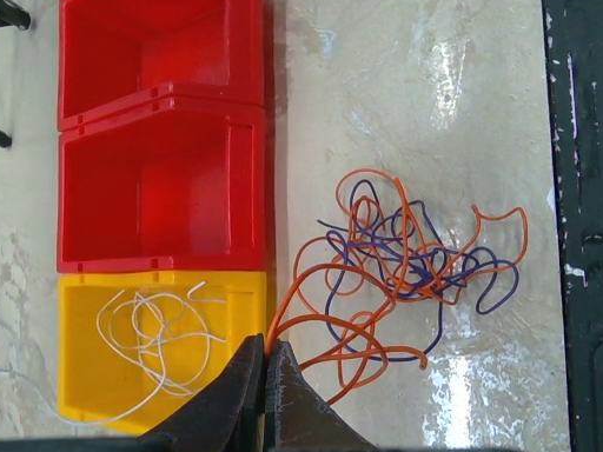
To lose sight of the red plastic bin located at (164, 190) as quickly as possible by panning, which way should the camera go, right or left?
Answer:
right
Imagine arms parked at each side of the frame. Which arm, left or right, would need to stretch less to reach the red plastic bin located at (164, 190)?
Answer:
left
